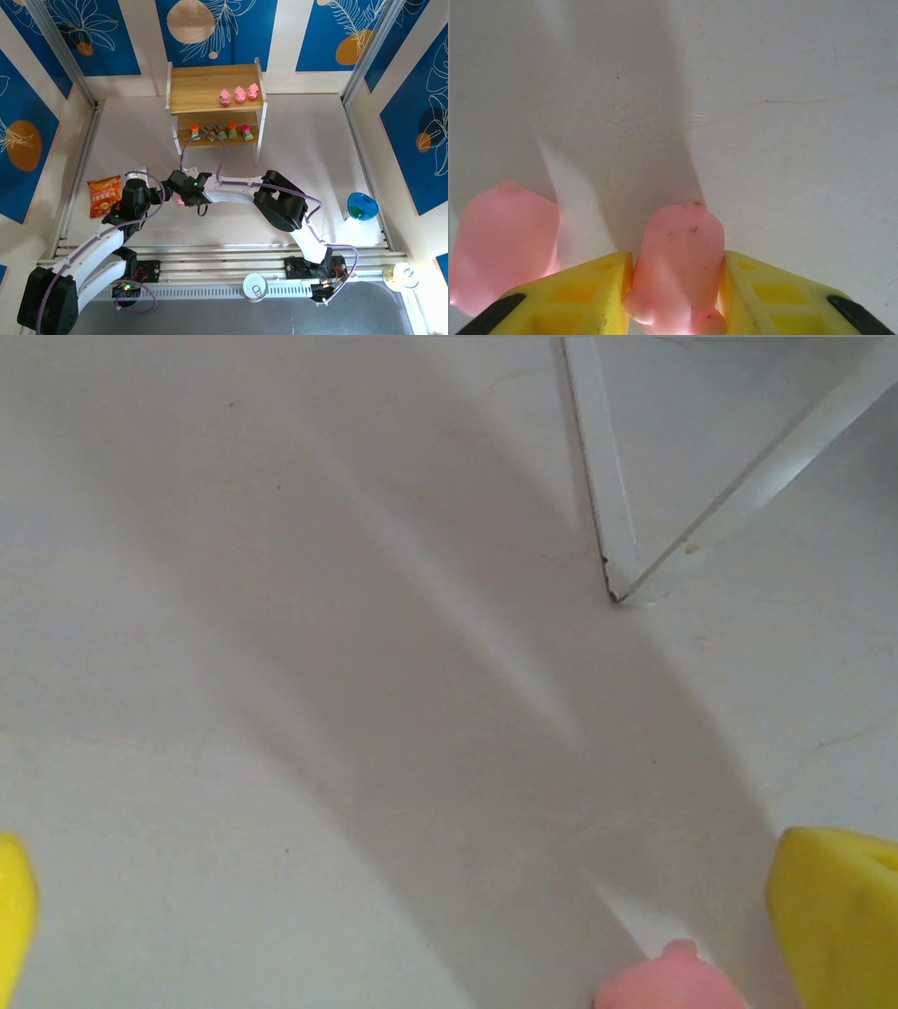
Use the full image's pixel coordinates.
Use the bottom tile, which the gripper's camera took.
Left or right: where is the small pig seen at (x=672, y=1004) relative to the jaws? right
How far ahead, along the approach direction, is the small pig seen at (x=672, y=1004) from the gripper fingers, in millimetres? 27 millimetres
